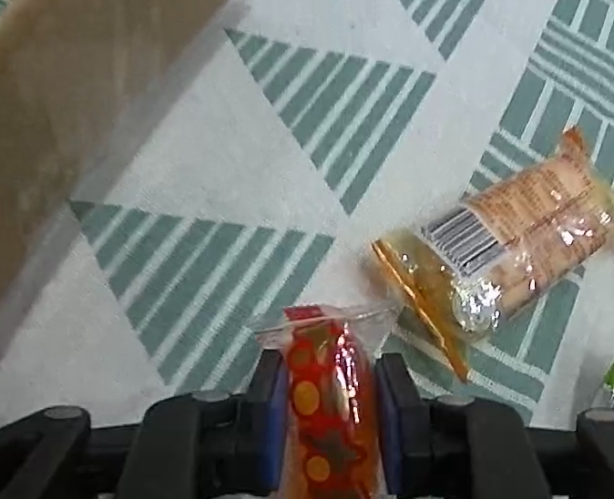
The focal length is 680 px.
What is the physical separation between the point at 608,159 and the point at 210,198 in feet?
0.540

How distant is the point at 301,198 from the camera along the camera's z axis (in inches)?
8.37

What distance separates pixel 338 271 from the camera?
20.7 centimetres

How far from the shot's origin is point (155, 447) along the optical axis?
0.087m

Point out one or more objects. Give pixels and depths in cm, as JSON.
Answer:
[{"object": "orange cracker pack", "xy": [511, 227], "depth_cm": 20.4}, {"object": "open cardboard box", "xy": [124, 36], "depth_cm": 14.4}]

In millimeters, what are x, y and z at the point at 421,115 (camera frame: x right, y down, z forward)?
(41, -48, 239)

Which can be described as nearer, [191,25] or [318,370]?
[318,370]

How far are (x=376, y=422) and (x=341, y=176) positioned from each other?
105 millimetres

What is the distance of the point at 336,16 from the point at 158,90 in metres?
0.077

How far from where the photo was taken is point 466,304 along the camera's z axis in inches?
7.60

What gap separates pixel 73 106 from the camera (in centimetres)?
14.0

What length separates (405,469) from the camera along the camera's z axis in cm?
10.1

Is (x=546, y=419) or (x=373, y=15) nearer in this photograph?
(x=546, y=419)

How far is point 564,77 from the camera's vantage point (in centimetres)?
27.1

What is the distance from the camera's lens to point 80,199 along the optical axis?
0.192m

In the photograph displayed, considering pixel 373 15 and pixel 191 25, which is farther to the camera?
pixel 373 15

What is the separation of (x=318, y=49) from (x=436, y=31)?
54mm

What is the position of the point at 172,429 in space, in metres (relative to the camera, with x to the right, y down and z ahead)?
(-0.019, 0.026, 0.093)
